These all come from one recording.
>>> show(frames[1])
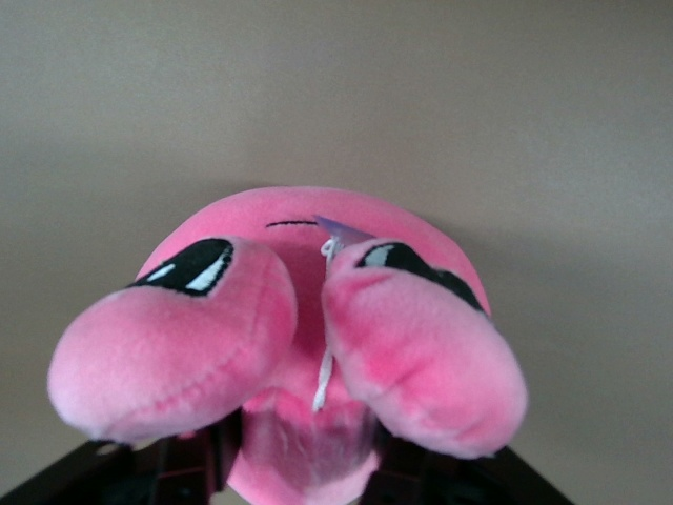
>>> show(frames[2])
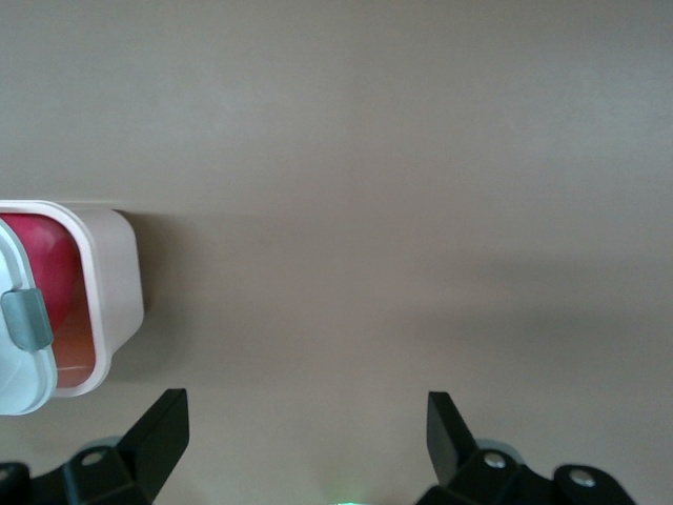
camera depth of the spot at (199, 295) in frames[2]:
0.595 m.
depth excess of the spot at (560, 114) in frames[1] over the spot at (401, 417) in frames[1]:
0.167 m.
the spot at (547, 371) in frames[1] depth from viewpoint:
0.278 m.
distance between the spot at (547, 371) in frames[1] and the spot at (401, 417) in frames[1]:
0.246 m.
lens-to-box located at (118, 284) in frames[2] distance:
0.507 m.
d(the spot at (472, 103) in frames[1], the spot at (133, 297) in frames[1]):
0.226 m.
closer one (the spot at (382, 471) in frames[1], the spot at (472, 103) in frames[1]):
The spot at (382, 471) in frames[1].
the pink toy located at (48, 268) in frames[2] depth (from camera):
0.437 m.
